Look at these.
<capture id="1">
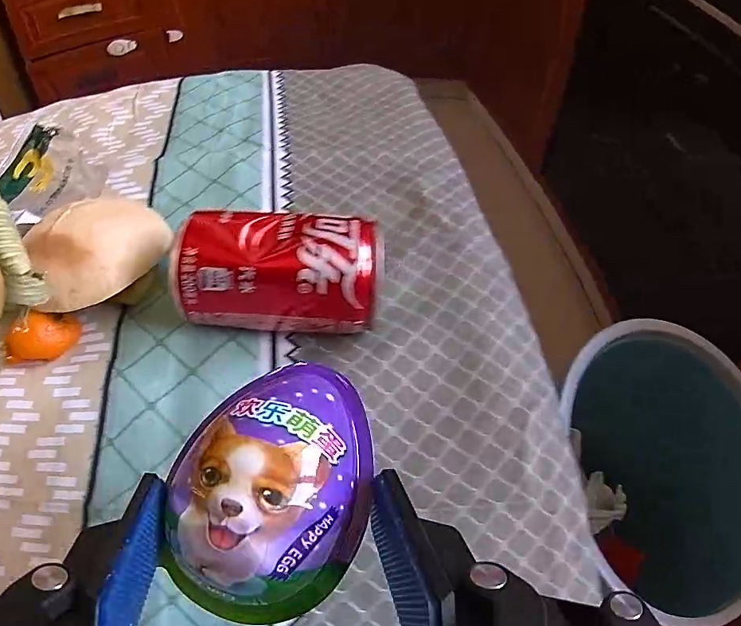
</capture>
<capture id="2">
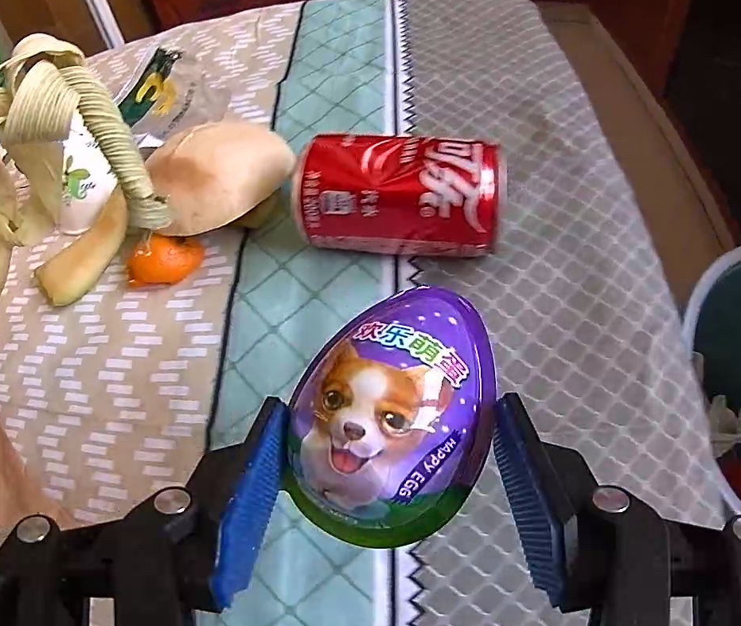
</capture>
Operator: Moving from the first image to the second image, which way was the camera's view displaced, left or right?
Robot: Left
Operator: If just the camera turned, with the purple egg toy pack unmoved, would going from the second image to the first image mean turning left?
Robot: No
